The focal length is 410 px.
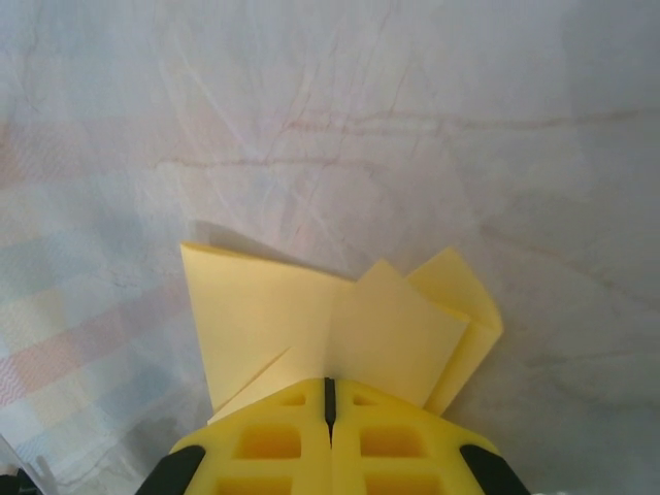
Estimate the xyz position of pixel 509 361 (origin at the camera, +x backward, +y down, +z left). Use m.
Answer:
(-0.066, 0.018, -0.030)

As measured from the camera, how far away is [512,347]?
6.5 cm

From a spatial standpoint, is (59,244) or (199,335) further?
(59,244)

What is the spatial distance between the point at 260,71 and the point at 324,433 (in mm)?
66

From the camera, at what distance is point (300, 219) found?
83 millimetres

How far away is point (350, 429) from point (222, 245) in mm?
55

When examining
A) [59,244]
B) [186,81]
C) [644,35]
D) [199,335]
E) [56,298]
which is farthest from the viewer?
[56,298]

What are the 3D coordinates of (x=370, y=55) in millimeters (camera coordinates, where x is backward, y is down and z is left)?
(-63, -30, -7)

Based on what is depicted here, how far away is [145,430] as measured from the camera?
180 mm

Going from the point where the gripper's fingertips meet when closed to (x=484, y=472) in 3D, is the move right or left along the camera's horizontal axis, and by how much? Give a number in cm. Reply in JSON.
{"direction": "right", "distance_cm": 2.0}

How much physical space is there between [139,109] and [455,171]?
8.2cm

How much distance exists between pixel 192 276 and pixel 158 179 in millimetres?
28

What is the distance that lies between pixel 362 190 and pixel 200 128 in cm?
4.3

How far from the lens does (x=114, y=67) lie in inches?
4.05

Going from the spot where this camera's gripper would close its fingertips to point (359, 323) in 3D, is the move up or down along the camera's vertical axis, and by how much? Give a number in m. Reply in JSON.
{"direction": "up", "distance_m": 0.020}

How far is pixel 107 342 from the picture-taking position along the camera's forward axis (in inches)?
6.75

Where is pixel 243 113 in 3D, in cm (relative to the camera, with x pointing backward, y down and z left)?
(-8.2, -2.8, 1.7)

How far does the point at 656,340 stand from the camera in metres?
0.053

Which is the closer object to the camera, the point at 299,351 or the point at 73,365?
the point at 299,351

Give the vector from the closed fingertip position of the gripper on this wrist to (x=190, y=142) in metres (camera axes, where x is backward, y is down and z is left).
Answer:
(-0.003, -0.060, 0.033)

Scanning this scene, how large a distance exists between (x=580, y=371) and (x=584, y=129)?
0.116 feet

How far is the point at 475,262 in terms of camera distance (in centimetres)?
6.4

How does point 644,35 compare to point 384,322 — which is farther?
point 384,322

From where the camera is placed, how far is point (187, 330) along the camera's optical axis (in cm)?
12.6

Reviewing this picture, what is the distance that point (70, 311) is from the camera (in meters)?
0.186

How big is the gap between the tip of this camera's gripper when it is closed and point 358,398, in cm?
1.5

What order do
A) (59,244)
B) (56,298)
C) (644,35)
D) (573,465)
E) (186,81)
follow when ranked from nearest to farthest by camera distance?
(644,35) < (573,465) < (186,81) < (59,244) < (56,298)
